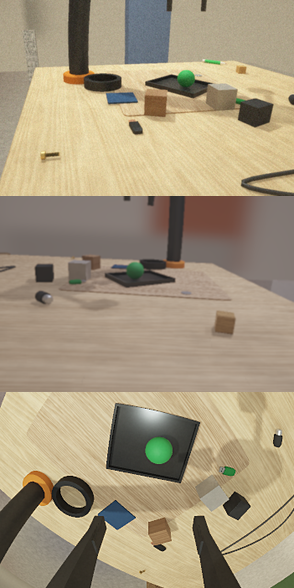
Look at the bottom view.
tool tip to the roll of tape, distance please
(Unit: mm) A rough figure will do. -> about 309 millimeters
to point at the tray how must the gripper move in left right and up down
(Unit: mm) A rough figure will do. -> left 31 millimeters, then up 37 millimeters
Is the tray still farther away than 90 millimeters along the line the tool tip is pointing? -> yes
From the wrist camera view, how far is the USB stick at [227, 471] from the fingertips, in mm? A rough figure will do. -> about 250 millimeters
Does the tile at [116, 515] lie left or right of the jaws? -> left
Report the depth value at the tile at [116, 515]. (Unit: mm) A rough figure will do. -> about 390 millimeters
